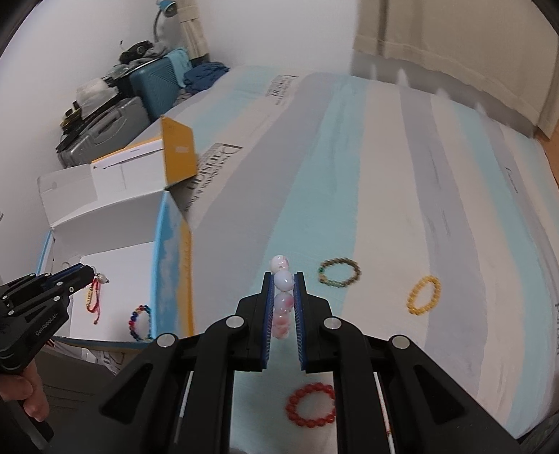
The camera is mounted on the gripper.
From the viewpoint of this photo, the spot at pixel 222,113 is 74.4 centimetres away.
The depth at the spot at pixel 394,51 is 62.5 centimetres.
A string stretched from the spot at pixel 359,78 to the spot at pixel 334,356 would measure 114.4 centimetres.
